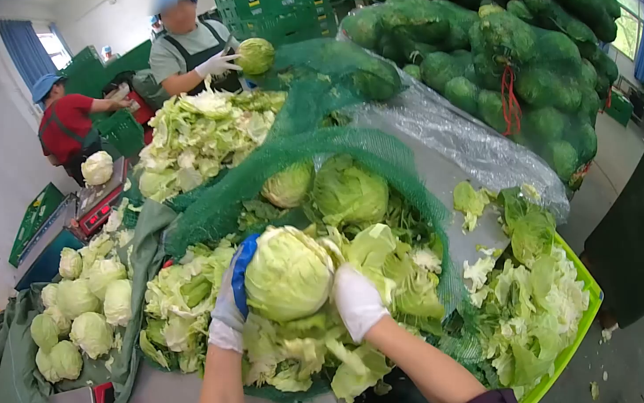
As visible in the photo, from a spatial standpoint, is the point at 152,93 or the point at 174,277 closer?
the point at 174,277

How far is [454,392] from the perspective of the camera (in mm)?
243

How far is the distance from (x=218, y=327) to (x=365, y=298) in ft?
0.744

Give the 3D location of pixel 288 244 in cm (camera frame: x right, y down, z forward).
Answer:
(-4.9, 6.3, 39.5)

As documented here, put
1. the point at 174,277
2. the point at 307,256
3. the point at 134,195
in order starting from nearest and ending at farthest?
the point at 307,256 → the point at 174,277 → the point at 134,195

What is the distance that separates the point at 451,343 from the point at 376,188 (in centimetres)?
35.9

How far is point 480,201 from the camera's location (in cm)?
63.0

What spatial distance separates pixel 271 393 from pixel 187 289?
0.289 meters

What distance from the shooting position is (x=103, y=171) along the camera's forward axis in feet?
2.642

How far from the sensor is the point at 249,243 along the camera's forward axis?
1.341 feet

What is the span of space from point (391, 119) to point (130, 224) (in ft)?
3.185

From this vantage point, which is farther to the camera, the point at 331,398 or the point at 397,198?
the point at 397,198

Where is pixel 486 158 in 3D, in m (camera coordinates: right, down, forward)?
(0.501, -0.146, 0.710)

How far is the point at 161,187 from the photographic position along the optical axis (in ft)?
2.590

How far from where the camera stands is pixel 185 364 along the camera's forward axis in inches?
18.31

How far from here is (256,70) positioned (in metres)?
0.962

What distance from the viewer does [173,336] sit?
466 mm

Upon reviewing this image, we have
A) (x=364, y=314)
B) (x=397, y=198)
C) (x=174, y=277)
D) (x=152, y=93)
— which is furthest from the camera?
(x=152, y=93)

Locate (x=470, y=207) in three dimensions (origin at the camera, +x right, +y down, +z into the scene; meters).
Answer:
(0.380, 0.006, 0.620)

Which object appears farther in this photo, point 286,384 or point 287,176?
point 287,176

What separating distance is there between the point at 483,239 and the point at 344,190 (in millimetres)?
365

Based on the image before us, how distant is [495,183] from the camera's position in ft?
2.121

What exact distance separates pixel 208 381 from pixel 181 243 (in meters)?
0.361
